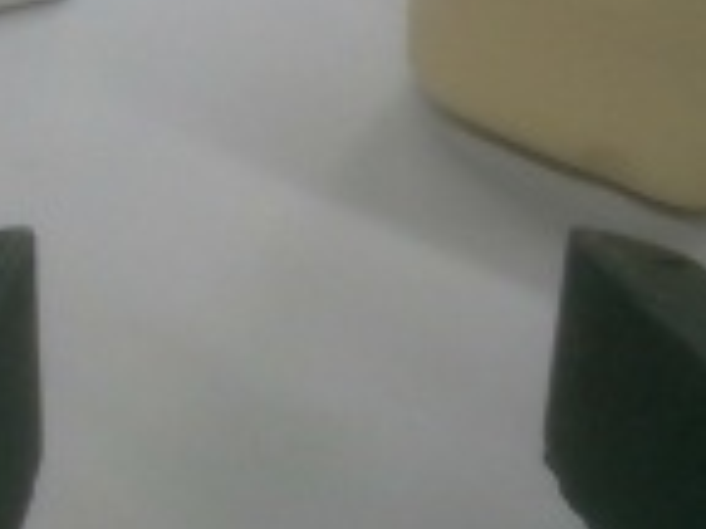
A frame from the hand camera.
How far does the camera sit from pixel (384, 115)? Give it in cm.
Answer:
roughly 24.4 cm
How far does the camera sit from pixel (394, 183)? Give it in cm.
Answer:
roughly 22.8 cm
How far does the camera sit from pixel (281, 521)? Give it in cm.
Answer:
roughly 17.4 cm
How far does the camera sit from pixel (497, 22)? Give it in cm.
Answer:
roughly 20.9 cm
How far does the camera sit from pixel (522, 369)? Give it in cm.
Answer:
roughly 19.7 cm
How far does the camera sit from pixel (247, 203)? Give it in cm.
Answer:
roughly 22.2 cm
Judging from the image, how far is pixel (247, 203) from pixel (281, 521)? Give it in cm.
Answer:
roughly 7.4 cm
